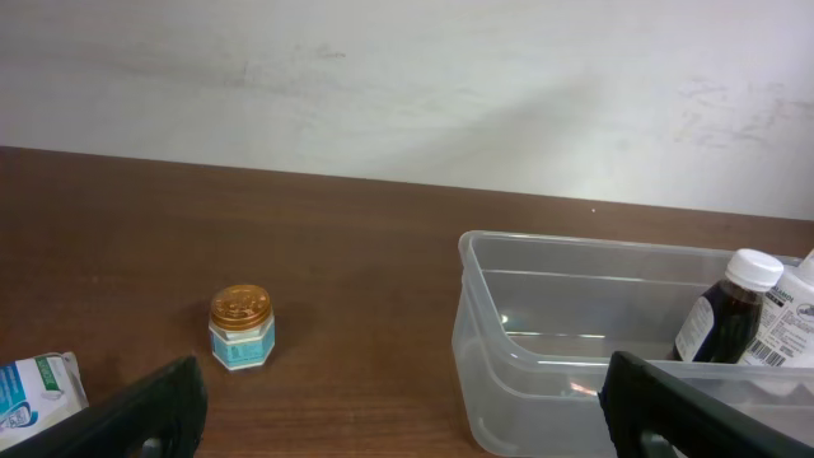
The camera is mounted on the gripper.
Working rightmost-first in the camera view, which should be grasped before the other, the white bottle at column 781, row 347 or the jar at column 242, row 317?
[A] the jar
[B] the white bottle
B
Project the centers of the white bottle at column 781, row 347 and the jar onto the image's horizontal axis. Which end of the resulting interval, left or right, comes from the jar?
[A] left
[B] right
A
